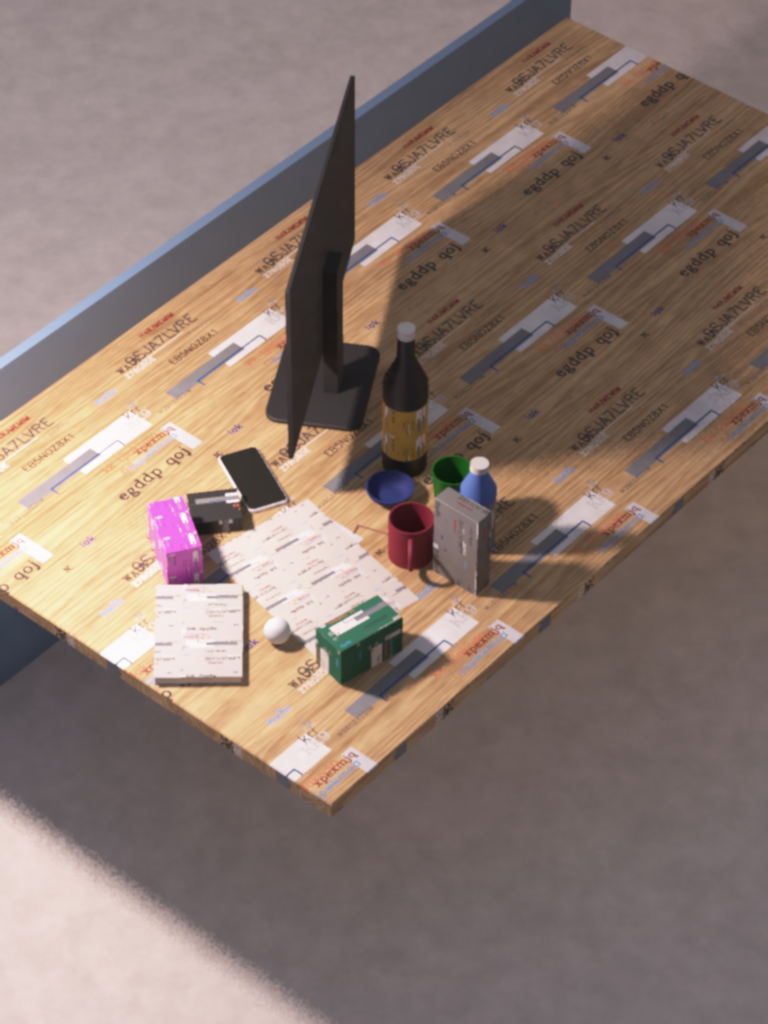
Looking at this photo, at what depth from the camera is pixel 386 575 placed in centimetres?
517.1

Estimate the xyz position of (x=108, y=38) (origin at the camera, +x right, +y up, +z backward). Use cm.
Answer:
(-63.2, 108.6, -727.8)

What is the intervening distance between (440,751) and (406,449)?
683 millimetres

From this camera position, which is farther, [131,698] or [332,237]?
[131,698]

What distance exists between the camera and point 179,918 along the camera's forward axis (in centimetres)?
543.2

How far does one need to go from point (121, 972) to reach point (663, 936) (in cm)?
92.2

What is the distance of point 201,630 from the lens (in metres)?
5.056

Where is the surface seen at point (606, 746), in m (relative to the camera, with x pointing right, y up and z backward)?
(0.401, -0.423, -5.721)

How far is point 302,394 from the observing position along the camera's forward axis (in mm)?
5249

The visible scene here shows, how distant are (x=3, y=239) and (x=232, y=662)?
2.010 meters

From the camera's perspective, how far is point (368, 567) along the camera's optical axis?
518.4 centimetres

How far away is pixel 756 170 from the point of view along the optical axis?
5.949m

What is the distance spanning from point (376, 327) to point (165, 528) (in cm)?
69.0

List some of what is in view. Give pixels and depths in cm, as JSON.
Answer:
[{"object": "monitor", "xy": [317, 308], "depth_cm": 529.8}, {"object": "box", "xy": [175, 541], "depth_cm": 511.1}]

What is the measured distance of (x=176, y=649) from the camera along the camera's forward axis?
16.489 ft

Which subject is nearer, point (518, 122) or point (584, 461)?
point (584, 461)

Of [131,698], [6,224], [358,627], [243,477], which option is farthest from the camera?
[6,224]

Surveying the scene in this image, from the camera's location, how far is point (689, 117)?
6.066m
